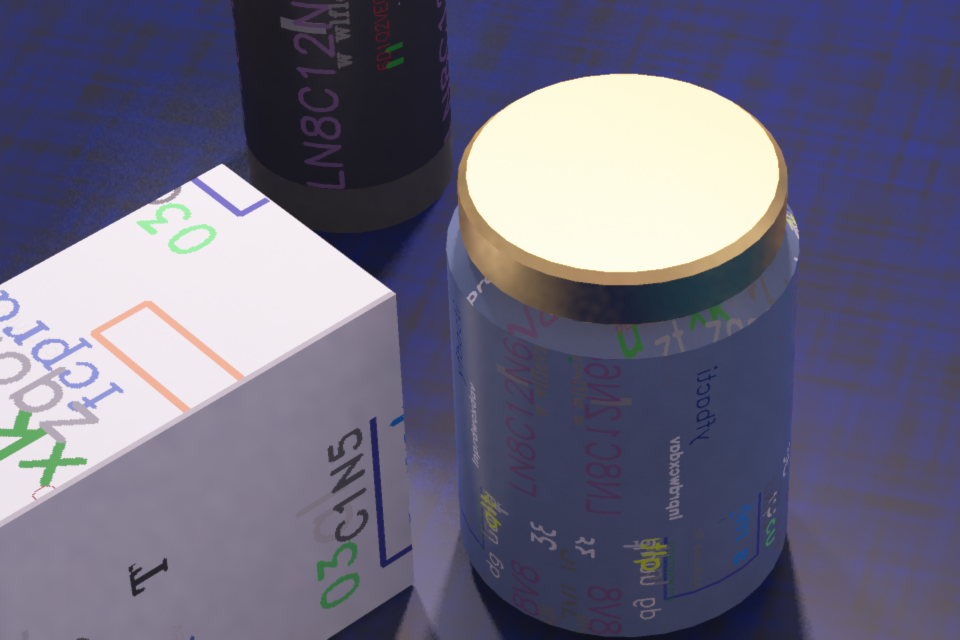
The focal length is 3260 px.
1. Give me the depth of the jar at pixel 623,353. [mm] Answer in a sentence.
That's 686 mm.
2. I'd like the distance from the camera to pixel 546,164. [mm] Tell me briefly.
Roughly 704 mm from the viewpoint.
3. What's the range from the camera to pixel 230,320 (mm)? Tell me briefly.
Close to 699 mm.
